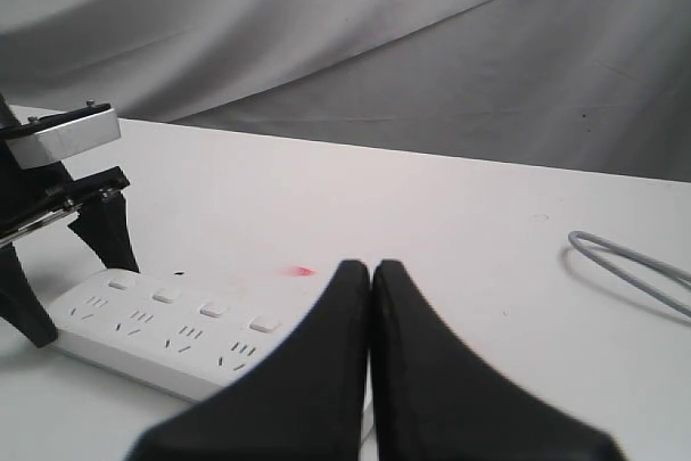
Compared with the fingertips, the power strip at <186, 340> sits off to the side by 113 mm to the left.
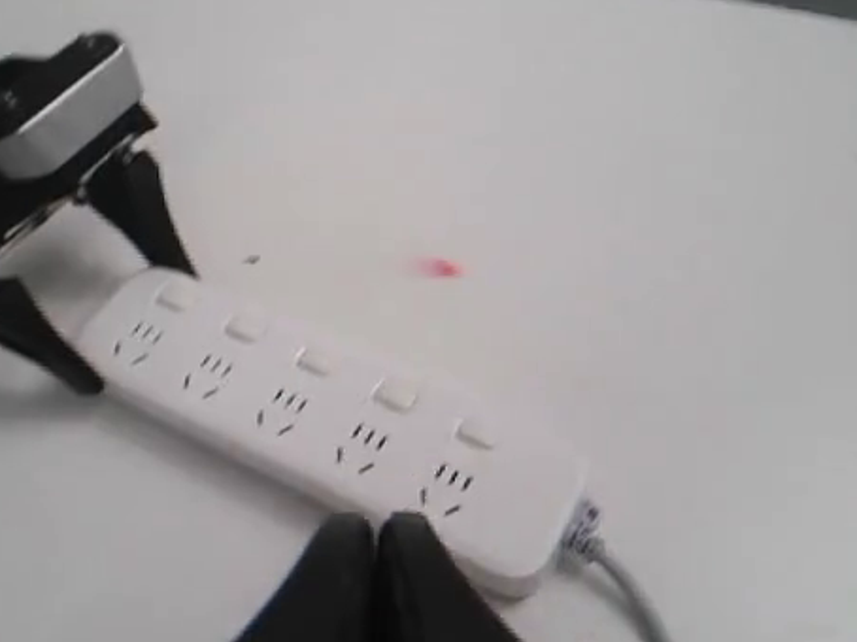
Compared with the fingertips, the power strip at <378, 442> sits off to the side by 8 mm to the right.
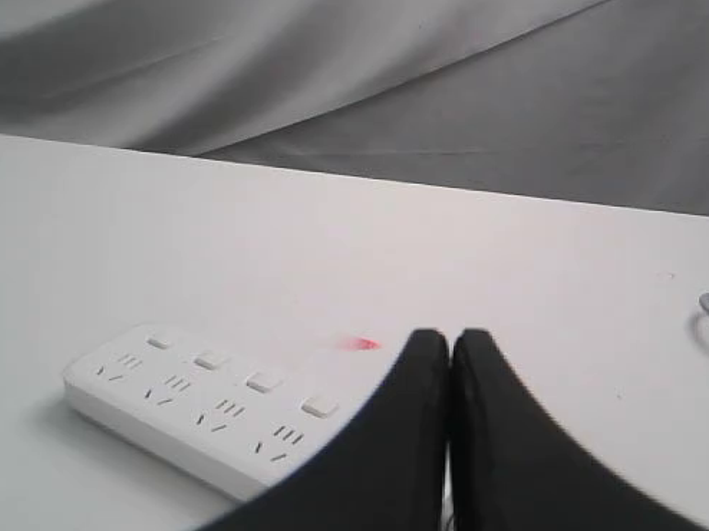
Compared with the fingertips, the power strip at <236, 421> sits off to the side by 106 mm to the left.
